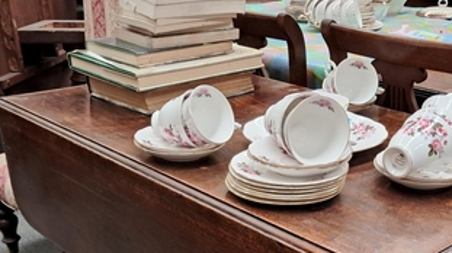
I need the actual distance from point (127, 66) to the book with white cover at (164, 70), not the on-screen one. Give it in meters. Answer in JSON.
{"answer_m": 0.06}
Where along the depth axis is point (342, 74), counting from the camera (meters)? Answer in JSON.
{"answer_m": 1.36}
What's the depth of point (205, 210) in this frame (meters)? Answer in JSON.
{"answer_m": 1.09}
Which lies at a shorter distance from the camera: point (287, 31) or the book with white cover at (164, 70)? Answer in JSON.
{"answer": "book with white cover at (164, 70)"}
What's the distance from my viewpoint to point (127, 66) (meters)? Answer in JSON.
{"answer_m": 1.33}
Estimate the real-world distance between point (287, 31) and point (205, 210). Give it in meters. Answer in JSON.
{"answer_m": 0.58}
